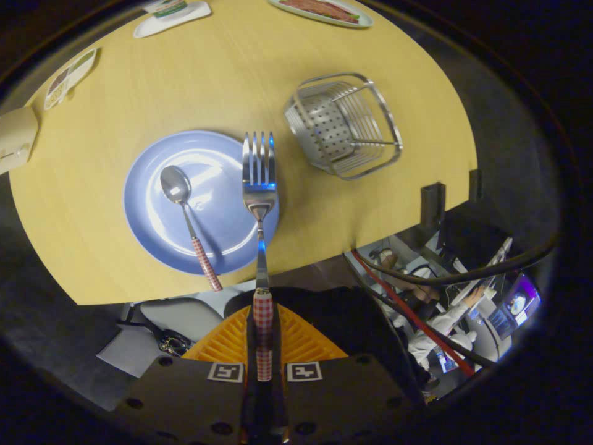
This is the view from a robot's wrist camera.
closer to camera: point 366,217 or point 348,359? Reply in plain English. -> The nearer one is point 348,359.
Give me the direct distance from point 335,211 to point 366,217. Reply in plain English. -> Close to 4.8 cm.
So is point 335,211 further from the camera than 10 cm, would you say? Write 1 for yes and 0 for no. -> 1
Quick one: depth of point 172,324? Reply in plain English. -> Depth: 58.6 cm.
